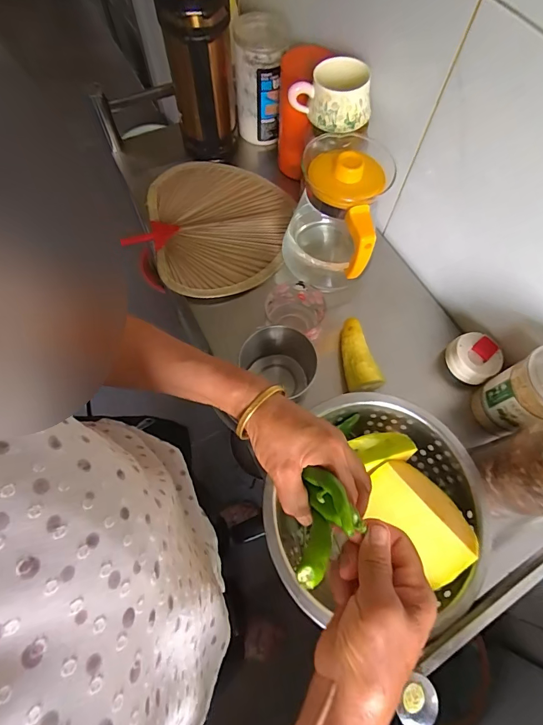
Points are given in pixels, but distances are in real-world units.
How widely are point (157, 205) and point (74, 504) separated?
65.6cm

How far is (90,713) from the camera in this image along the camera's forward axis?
16.0 cm

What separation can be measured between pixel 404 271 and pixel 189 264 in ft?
1.282

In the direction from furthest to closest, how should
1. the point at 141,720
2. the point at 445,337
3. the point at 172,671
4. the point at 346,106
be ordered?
the point at 445,337
the point at 346,106
the point at 172,671
the point at 141,720

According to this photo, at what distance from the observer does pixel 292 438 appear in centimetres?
32.5

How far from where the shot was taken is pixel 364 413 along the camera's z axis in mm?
544

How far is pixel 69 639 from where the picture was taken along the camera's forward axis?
16.1 cm

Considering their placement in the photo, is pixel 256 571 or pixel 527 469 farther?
pixel 256 571

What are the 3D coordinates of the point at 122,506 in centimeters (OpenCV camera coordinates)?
(-7.0, 6.7, 19.7)

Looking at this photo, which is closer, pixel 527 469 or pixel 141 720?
pixel 141 720

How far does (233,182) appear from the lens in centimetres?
73.5

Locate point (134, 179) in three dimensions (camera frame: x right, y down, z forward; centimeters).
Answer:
(-30.3, -41.2, 83.9)

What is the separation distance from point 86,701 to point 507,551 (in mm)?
648

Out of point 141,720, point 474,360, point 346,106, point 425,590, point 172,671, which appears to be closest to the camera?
point 141,720

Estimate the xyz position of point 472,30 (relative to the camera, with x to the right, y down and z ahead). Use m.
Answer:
(0.230, -0.380, 0.398)

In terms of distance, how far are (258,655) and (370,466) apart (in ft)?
2.990

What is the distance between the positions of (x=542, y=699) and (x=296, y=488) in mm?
1005

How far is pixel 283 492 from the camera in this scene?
0.324 m

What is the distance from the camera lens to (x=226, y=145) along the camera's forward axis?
717 mm

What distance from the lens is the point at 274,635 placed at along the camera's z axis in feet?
3.745

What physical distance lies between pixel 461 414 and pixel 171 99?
0.803m

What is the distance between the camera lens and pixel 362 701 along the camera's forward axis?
25.4 centimetres

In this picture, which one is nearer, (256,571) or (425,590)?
(425,590)
